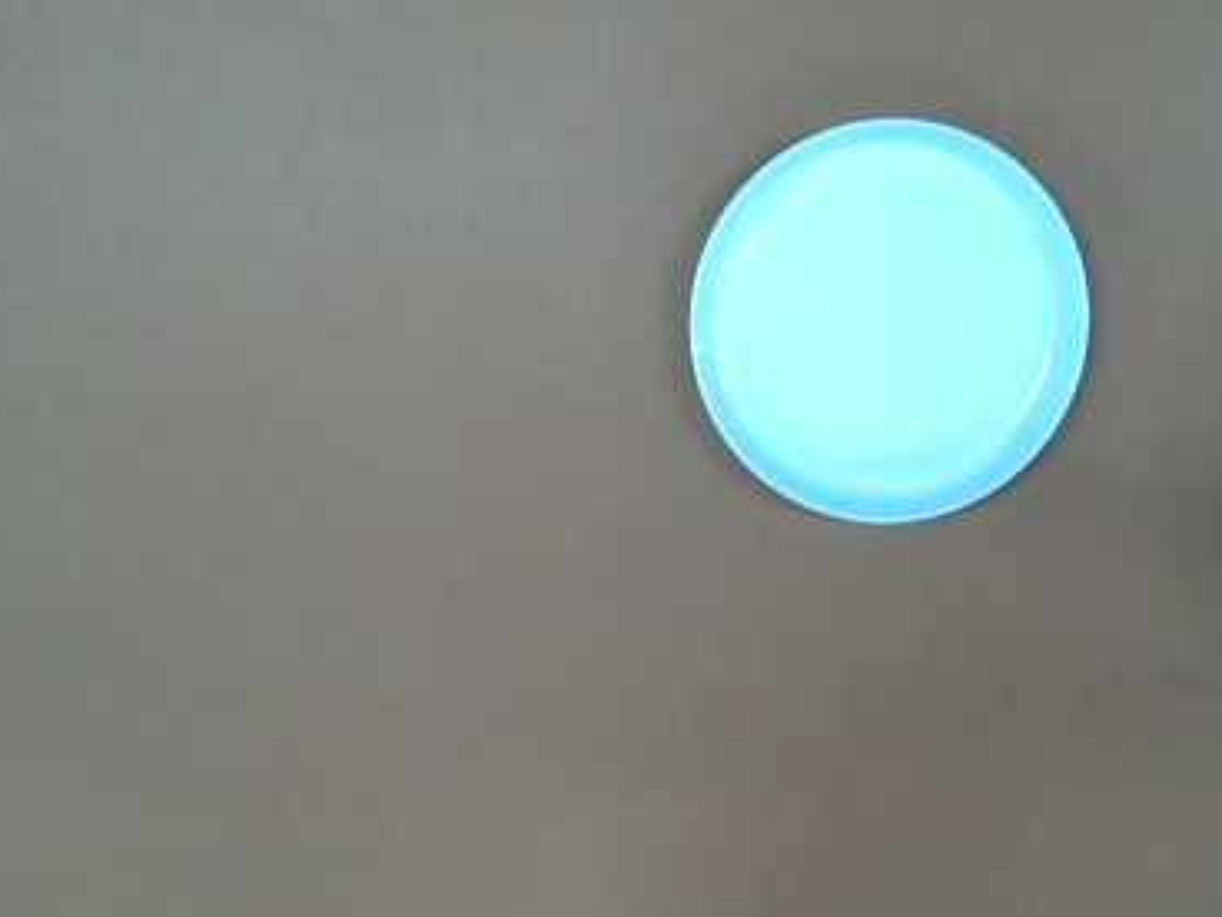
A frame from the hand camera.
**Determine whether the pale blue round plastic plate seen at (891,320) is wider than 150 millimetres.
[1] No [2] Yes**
[2] Yes

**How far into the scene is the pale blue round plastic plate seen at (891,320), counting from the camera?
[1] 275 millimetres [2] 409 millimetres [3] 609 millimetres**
[3] 609 millimetres

